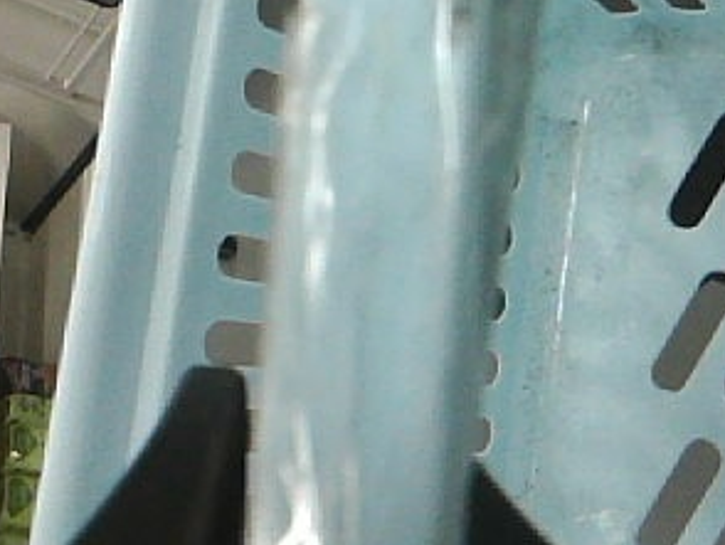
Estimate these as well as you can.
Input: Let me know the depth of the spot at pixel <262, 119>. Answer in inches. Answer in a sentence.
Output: The z-distance from the camera to the spot at pixel <262, 119> is 9.9 in.
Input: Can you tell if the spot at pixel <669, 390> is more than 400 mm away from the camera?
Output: Nope
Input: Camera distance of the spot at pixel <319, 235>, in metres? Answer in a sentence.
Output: The camera is separated from the spot at pixel <319, 235> by 0.082 m.
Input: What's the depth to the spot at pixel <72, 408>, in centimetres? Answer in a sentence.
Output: The spot at pixel <72, 408> is at a depth of 23.3 cm.
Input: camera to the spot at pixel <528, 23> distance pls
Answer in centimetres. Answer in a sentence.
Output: From where the picture was taken, the spot at pixel <528, 23> is about 8.5 cm away.
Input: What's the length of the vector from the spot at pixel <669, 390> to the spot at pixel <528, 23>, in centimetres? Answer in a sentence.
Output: The distance from the spot at pixel <669, 390> to the spot at pixel <528, 23> is 24.0 cm.
